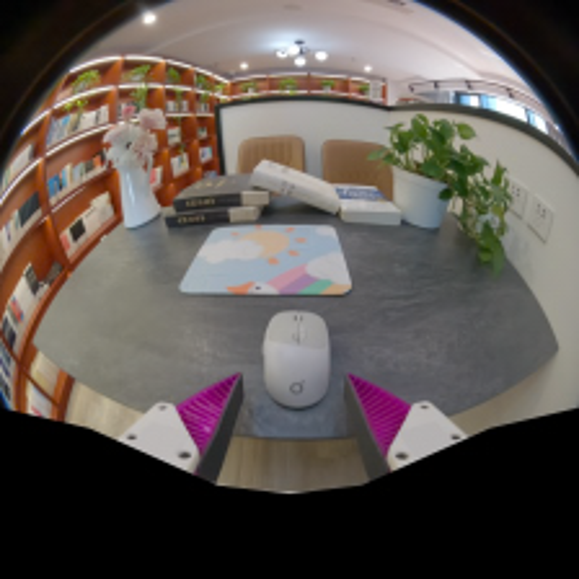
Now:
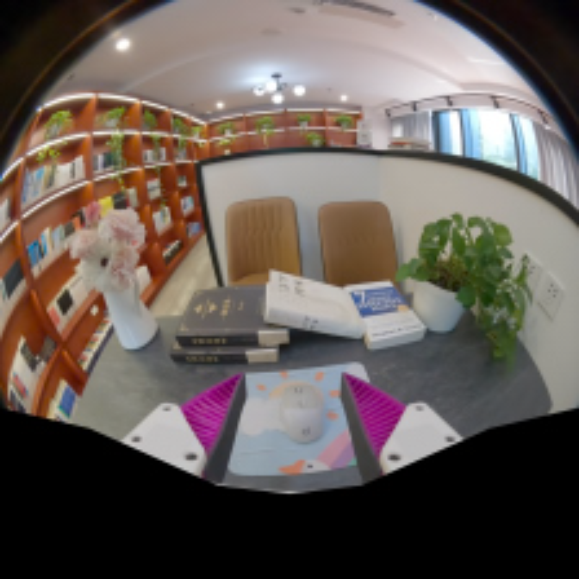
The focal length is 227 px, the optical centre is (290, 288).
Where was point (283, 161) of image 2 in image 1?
[296, 106]
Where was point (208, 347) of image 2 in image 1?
[198, 209]
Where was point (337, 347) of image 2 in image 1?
[313, 217]
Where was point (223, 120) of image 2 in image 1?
[246, 79]
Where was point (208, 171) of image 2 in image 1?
[225, 113]
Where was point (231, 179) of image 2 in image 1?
[246, 119]
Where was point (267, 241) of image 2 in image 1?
hidden
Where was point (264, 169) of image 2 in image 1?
[278, 112]
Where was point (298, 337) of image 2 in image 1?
[280, 210]
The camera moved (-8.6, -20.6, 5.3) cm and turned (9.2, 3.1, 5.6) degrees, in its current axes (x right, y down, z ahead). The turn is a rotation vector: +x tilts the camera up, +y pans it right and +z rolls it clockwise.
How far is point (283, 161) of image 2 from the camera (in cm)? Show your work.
Match in image 1: (296, 106)
Lens distortion: too large to triangulate
Estimated depth ≈ 119.2 cm
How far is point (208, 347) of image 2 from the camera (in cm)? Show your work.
Match in image 1: (198, 209)
Lens distortion: too large to triangulate
Estimated depth ≈ 43.1 cm
